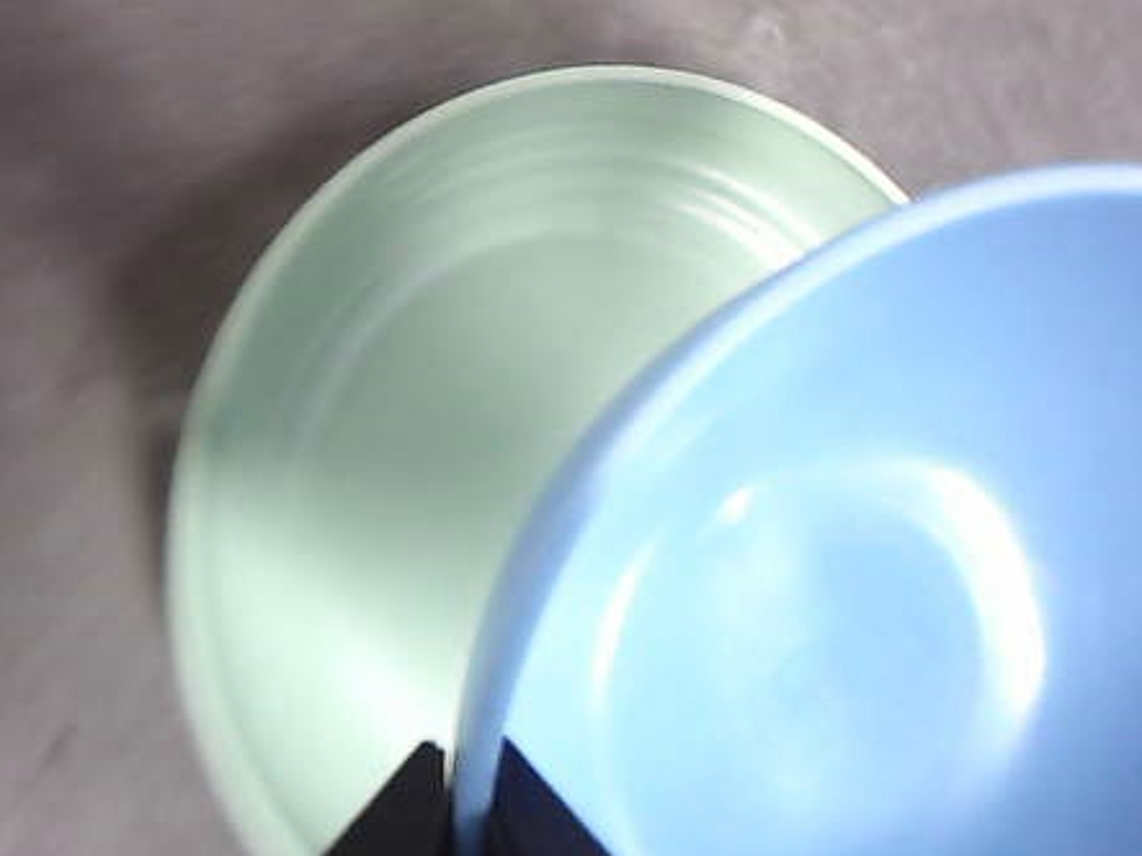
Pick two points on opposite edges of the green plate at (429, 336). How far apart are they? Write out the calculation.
Actual span ≈ 16.8 cm
Edges: (186, 703), (705, 78)
Apparent span = √((705 - 186)² + (703 - 78)²) = 812 px
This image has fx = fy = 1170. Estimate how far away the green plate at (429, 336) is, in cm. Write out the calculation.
Distance = focal length · actual span / apparent span = 1170 · 16.8 / 812 = 24.2 cm
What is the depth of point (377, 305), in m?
0.253
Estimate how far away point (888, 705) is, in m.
0.185
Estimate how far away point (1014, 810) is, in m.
0.182
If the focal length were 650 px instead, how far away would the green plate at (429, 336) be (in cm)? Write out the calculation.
Distance = focal length · actual span / apparent span = 650 · 16.8 / 812 = 13.4 cm
